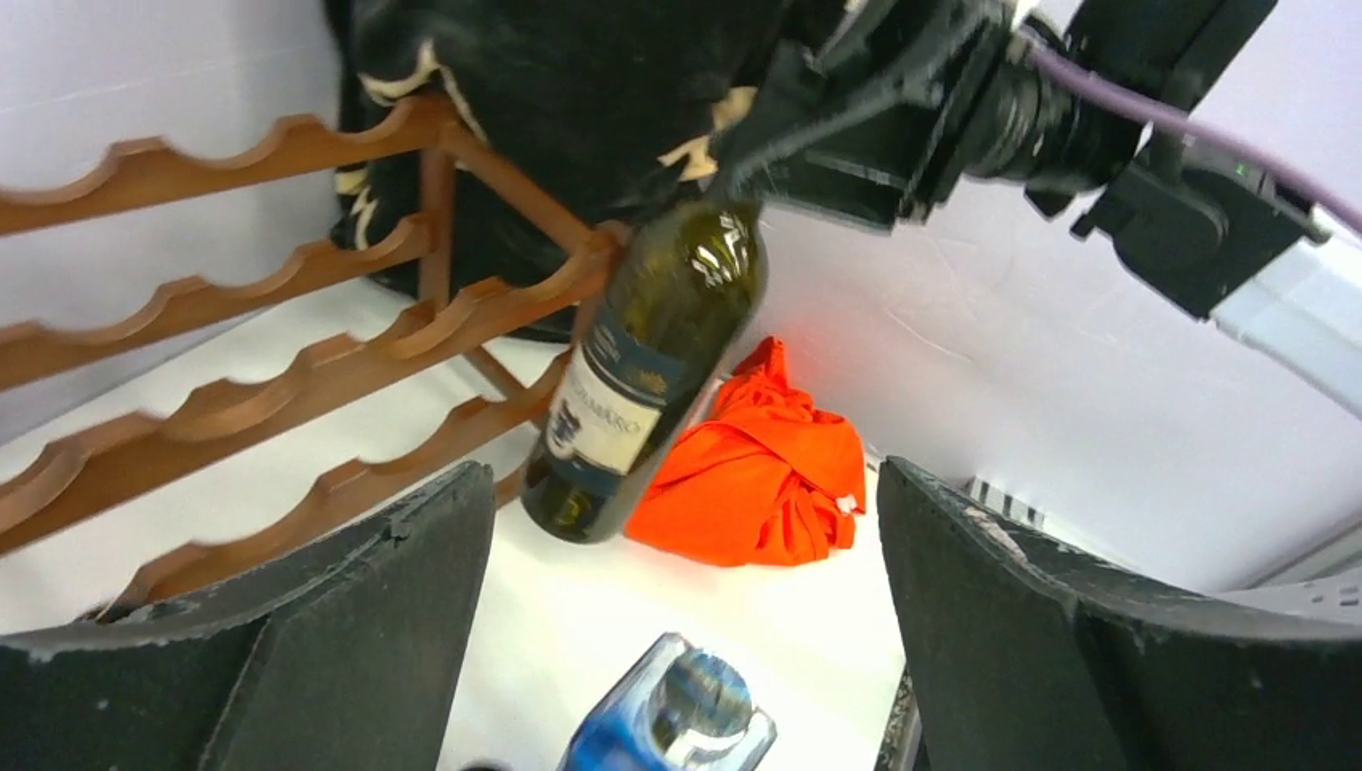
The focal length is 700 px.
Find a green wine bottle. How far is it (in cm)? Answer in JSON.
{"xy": [688, 285], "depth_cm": 32.5}
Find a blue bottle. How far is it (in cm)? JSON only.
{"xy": [673, 722], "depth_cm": 22.8}
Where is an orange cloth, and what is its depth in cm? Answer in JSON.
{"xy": [754, 498], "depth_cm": 62.2}
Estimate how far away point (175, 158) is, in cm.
42.7
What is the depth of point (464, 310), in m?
0.406
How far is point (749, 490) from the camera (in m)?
0.624
